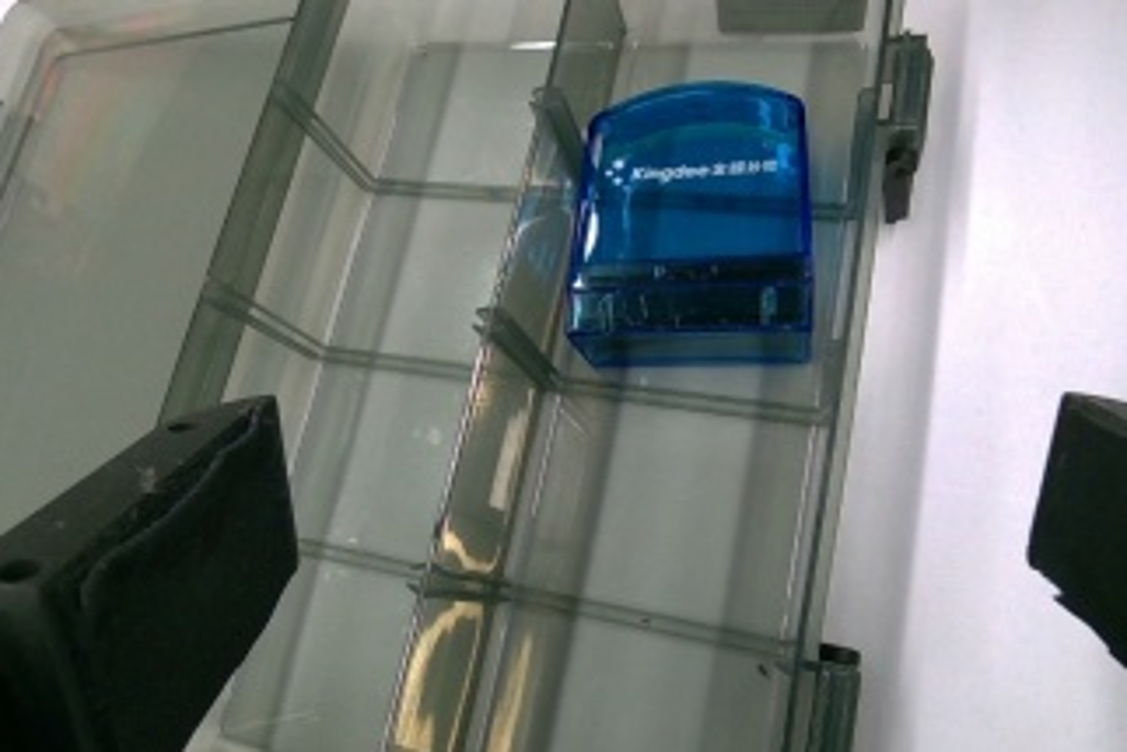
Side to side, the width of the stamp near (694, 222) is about 4.9 centimetres.
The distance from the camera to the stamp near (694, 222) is 15.7 centimetres.
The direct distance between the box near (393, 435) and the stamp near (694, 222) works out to 8.8 centimetres.
